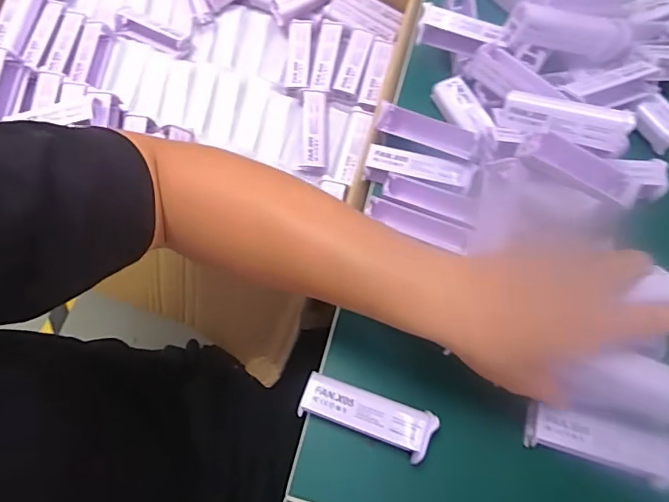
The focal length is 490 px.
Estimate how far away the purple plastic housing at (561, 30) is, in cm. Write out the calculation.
Opposite edges: (506, 25), (631, 47)
Physical size ≈ 12.2 cm
Apparent size = √((631 - 506)² + (47 - 25)²) = 127 px
Depth = focal length × physical size / apparent size = 490 × 12.2 / 127 = 47.1 cm
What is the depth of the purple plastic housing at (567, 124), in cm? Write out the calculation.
Opposite edges: (497, 110), (629, 136)
Physical size ≈ 11.6 cm
Apparent size = √((629 - 497)² + (136 - 110)²) = 135 px
Depth = focal length × physical size / apparent size = 490 × 11.6 / 135 = 42.1 cm
